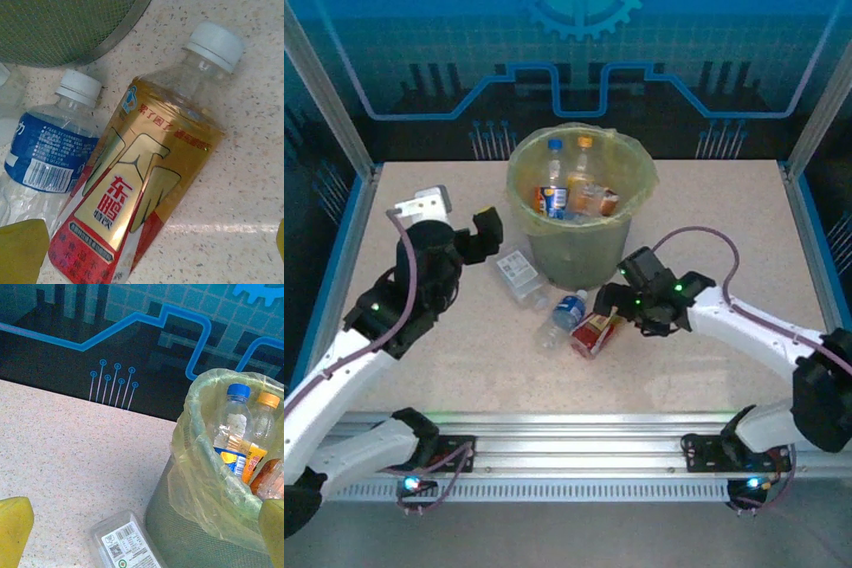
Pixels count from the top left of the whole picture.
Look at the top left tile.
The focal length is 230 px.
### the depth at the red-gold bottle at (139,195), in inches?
4.9 inches

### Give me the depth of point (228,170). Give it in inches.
6.4 inches

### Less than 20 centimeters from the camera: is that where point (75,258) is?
yes

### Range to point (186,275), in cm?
19.0 centimeters

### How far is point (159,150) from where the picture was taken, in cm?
11.6 centimeters

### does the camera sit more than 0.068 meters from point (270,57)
yes

